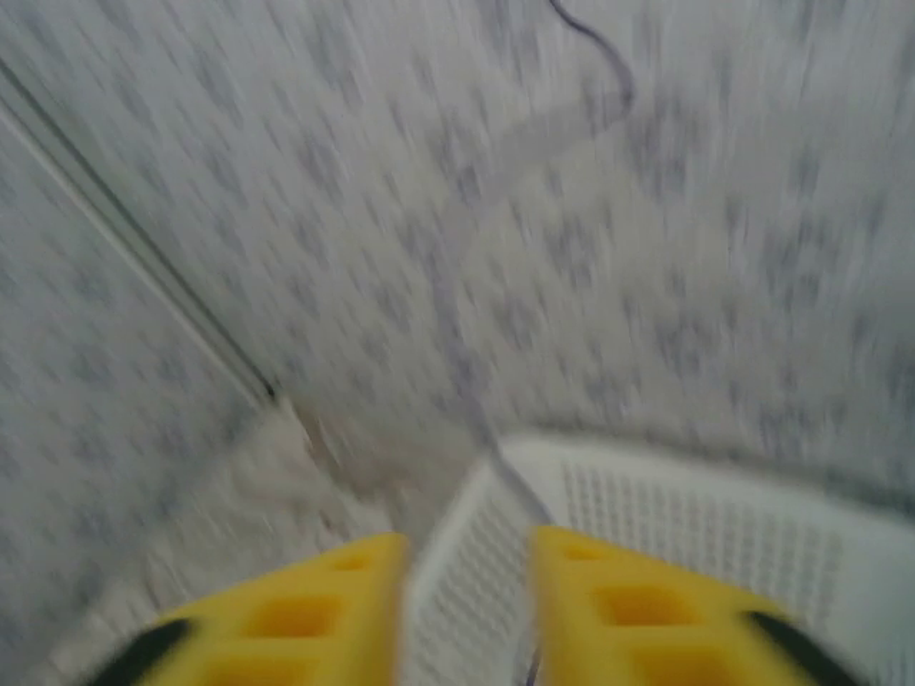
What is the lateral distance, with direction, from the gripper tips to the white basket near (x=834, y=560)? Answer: Right 8.0 inches
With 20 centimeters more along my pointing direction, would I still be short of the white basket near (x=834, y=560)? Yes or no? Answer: No
